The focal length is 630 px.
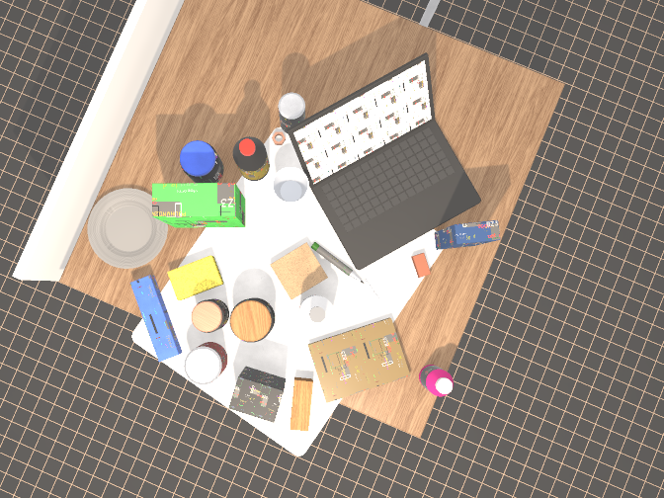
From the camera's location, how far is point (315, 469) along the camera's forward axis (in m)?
1.962

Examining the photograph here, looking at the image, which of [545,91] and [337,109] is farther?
[545,91]

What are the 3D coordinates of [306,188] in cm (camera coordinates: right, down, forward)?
(-5.1, -12.3, 127.5)

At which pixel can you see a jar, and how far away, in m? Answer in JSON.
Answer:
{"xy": [209, 315], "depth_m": 1.213}

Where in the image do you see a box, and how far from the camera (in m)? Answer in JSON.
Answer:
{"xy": [298, 271], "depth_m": 1.314}

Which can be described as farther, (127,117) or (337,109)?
(127,117)

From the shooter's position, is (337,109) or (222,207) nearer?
(222,207)

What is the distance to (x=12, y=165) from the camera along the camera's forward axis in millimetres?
1971

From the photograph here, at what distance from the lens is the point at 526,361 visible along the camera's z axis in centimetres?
201.5

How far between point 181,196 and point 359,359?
498 millimetres

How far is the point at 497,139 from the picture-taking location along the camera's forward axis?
4.525 ft

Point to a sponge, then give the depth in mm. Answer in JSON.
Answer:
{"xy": [196, 278], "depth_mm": 1293}

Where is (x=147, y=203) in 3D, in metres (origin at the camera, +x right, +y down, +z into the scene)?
(-0.393, -0.098, 1.322)

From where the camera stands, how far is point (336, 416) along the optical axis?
6.480 feet

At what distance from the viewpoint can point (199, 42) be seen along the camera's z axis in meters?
1.360

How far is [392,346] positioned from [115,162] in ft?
2.328

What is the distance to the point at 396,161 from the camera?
1352 mm

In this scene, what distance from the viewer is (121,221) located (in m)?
1.324

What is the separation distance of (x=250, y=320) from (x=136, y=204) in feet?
1.205

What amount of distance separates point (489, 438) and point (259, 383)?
1090 mm
